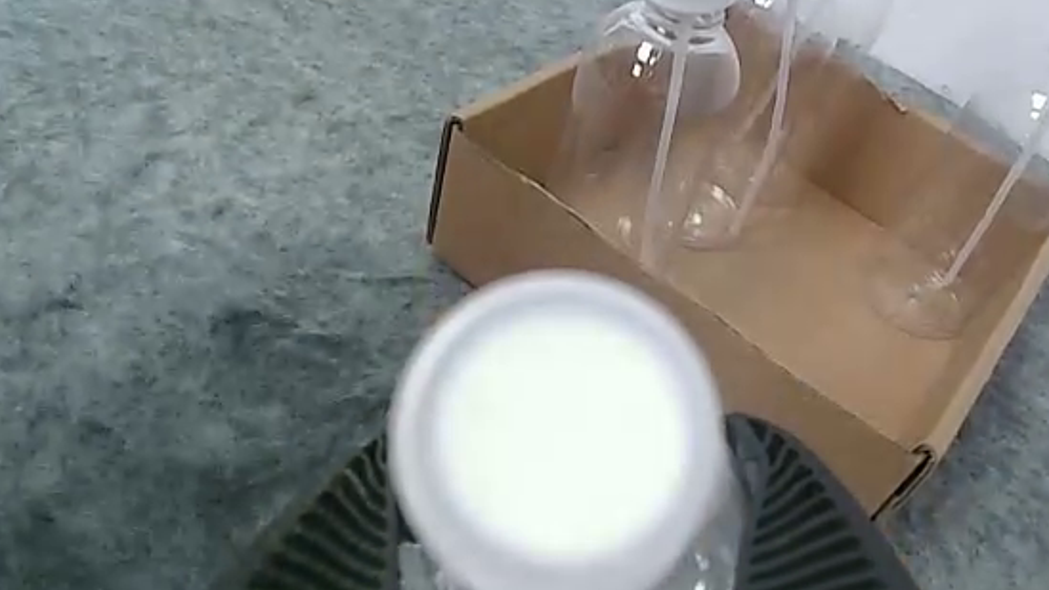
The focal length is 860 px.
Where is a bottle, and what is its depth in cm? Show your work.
Position in the image: (570, 493)
Endpoints: (412, 527), (727, 449)
Apparent size = √((727 - 412)² + (527 - 449)²) = 325 px
Actual size ≈ 4.2 cm
Distance = focal length × actual size / apparent size = 860 × 4.2 / 325 = 11.1 cm
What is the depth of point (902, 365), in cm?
33.4
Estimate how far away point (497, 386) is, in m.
0.115
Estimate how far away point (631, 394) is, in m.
0.116
